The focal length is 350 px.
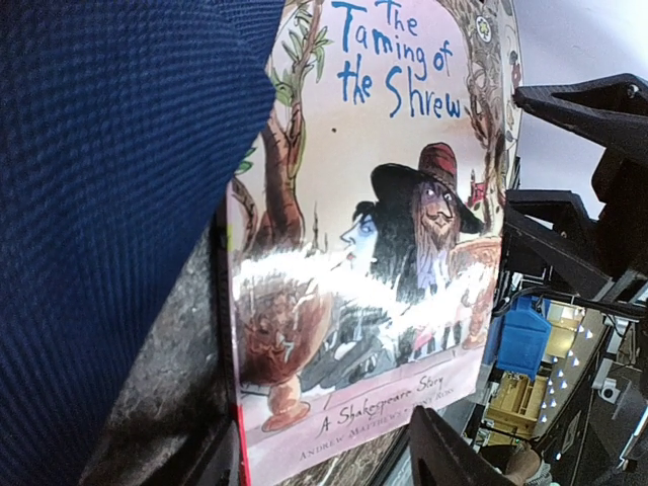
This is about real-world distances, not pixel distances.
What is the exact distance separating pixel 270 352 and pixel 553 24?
59.6 cm

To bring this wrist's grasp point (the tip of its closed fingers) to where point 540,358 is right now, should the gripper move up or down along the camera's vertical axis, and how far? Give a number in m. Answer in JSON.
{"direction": "down", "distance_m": 0.218}

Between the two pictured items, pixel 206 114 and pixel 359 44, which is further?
pixel 359 44

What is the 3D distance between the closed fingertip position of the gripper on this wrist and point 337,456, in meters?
0.093

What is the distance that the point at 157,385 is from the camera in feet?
0.245

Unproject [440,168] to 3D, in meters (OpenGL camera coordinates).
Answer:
(0.047, 0.028, -0.123)

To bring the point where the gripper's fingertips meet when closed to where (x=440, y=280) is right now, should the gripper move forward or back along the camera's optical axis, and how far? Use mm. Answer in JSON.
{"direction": "forward", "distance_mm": 41}

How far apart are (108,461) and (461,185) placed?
15.0 cm

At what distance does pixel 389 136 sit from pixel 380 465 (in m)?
0.238

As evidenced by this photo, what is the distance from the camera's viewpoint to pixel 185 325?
0.080 metres

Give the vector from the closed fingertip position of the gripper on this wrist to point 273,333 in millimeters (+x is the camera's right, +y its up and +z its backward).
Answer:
(-14, 29, -2)

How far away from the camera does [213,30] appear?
2.29 inches

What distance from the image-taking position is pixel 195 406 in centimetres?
8.5

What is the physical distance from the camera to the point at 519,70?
1.213 feet

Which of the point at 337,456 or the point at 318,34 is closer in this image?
the point at 318,34

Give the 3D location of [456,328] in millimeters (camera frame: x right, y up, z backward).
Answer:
(64, -38, -145)

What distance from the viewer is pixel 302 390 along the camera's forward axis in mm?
106

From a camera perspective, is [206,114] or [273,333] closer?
[206,114]

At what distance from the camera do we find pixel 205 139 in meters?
0.064

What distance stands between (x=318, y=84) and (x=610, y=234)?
157mm

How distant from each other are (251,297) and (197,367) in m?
0.024

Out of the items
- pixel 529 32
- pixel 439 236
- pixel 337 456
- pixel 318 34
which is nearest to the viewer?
pixel 318 34

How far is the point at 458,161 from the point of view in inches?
5.02

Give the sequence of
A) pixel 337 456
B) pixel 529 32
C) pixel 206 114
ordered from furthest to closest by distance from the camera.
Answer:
1. pixel 529 32
2. pixel 337 456
3. pixel 206 114

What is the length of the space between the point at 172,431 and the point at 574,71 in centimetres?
63.8

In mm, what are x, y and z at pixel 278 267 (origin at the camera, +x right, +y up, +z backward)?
(-10, -6, -92)

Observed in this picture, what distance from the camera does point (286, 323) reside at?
9.6cm
